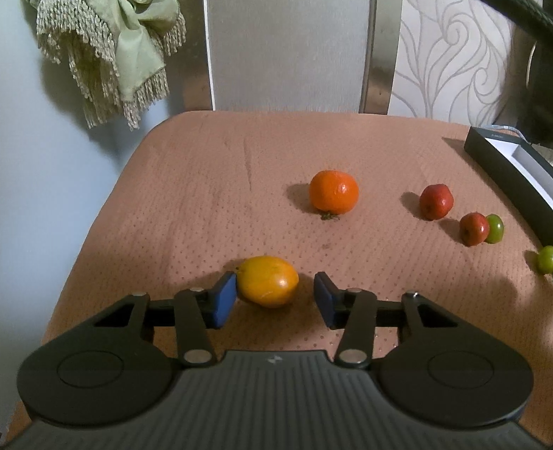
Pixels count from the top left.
camera depth of the spot at pixel column 176, row 231: 21.2 centimeters.
nearer item, the spot at pixel column 102, row 117 vs the spot at pixel column 403, row 34: The spot at pixel column 102, row 117.
point-to-point distance the spot at pixel column 188, row 309–the spot at pixel column 102, row 117: 40.1 centimeters.
the spot at pixel column 188, row 309/the spot at pixel column 415, row 272 farther from lens: The spot at pixel column 415, row 272.
measured depth of the spot at pixel column 481, row 306: 15.2 centimeters.
the spot at pixel column 217, row 183 depth: 26.0 centimeters.
